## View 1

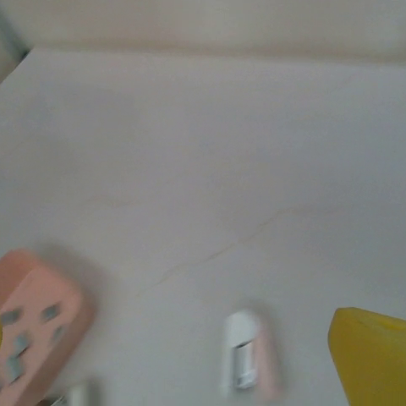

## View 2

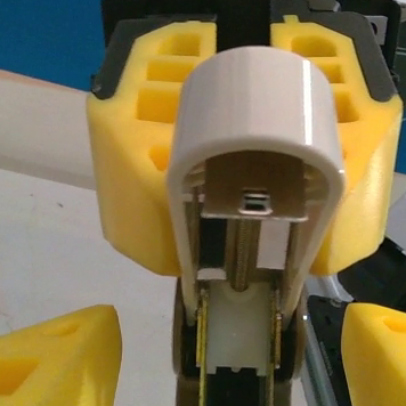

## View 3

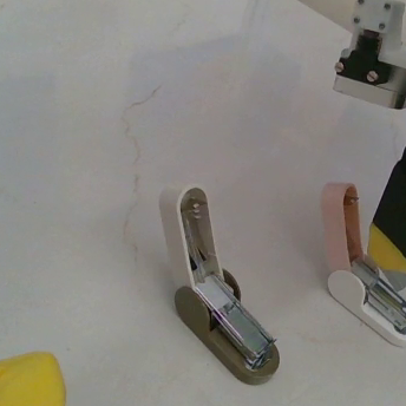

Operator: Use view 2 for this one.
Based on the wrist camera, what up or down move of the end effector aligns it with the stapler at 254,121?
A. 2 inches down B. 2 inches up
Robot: B
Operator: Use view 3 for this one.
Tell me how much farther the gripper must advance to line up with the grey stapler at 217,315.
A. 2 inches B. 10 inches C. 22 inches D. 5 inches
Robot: D
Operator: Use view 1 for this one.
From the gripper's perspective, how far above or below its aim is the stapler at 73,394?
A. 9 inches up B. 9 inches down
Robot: B
